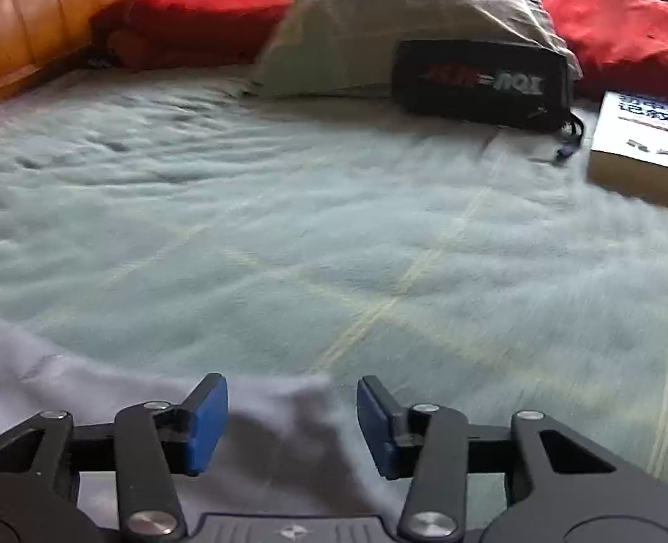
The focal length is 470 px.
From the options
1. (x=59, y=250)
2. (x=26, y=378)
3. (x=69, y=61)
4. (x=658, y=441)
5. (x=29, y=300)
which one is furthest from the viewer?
(x=69, y=61)

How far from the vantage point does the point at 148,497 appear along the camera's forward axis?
6.1 cm

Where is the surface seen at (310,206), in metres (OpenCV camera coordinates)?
(-0.017, -0.047, 0.344)

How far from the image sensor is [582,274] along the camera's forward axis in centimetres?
24.9

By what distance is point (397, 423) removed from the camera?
97 mm

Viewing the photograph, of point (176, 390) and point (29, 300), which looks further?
point (29, 300)

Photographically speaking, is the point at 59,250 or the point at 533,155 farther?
the point at 533,155

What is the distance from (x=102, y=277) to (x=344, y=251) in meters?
0.17

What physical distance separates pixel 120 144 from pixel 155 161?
0.11 metres

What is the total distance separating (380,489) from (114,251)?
265 millimetres

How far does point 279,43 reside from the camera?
2.075ft

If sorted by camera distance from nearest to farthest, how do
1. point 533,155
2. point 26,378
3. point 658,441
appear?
point 658,441 → point 26,378 → point 533,155

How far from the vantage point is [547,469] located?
68 mm

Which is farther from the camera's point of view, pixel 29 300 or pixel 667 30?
pixel 667 30

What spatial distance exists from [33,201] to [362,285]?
1.217ft

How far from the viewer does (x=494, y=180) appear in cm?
35.1

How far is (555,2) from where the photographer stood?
62.7 centimetres

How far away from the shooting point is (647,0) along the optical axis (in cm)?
58.0

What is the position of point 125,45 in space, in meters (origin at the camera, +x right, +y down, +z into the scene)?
(-0.470, -0.526, 0.928)

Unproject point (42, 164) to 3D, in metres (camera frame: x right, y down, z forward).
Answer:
(-0.365, -0.137, 0.506)

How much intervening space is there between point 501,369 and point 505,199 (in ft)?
0.53

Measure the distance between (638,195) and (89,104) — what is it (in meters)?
0.83

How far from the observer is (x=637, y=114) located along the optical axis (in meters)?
0.40
